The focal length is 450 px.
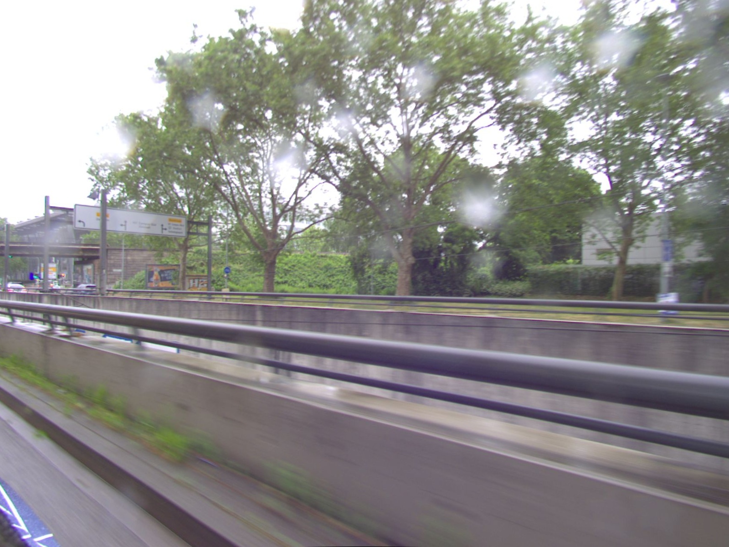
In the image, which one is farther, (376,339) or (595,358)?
(376,339)

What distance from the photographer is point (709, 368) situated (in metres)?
7.63

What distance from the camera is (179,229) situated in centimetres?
4103

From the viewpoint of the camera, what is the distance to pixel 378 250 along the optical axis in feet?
164

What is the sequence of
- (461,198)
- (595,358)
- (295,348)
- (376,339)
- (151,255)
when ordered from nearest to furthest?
(595,358) → (376,339) → (295,348) → (461,198) → (151,255)

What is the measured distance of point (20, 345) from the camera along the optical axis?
7067 millimetres

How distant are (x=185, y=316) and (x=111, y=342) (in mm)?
8362

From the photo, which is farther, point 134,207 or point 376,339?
point 134,207

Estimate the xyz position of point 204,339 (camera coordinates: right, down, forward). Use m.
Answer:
(-6.49, 2.60, 18.51)

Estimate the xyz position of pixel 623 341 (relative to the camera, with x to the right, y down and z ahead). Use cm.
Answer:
(485, 123, 848)

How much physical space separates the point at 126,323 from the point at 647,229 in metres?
39.3

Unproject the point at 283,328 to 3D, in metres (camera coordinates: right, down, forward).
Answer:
(-2.71, 1.78, 15.16)

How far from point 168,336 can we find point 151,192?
28224 millimetres

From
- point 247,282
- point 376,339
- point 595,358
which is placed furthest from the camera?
point 247,282

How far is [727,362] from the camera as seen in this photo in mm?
7490

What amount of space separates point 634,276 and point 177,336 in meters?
33.7

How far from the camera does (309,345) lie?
1428 centimetres

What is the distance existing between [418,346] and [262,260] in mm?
29145

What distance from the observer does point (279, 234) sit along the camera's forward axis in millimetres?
42232

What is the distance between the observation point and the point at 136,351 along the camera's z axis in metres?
22.7

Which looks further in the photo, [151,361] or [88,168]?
[88,168]

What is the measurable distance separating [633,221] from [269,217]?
101ft

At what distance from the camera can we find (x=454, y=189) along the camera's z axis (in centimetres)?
4866
